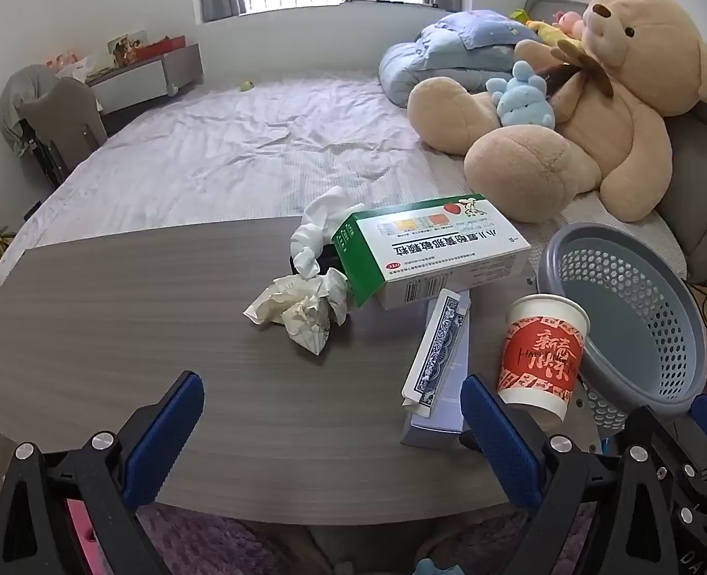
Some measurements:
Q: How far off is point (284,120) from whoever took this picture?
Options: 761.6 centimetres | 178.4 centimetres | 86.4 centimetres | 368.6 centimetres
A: 86.4 centimetres
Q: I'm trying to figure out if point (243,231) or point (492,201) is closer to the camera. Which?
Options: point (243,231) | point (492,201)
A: point (243,231)
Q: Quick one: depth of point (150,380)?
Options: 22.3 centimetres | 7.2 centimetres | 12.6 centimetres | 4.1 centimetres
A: 22.3 centimetres
